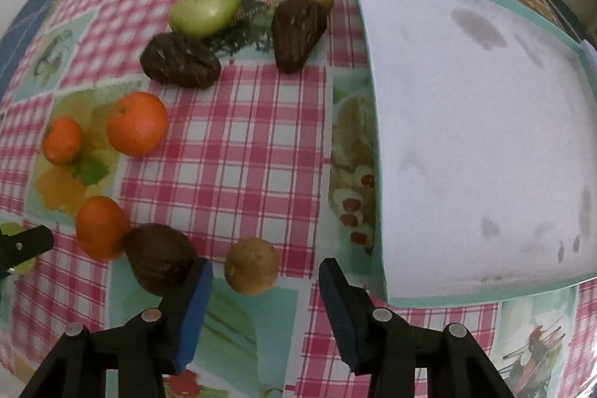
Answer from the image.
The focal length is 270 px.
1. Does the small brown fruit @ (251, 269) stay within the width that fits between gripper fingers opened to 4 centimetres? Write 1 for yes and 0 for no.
1
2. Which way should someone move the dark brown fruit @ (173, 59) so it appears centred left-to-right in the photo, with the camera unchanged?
right
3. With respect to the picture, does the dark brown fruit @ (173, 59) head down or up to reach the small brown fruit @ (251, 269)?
down
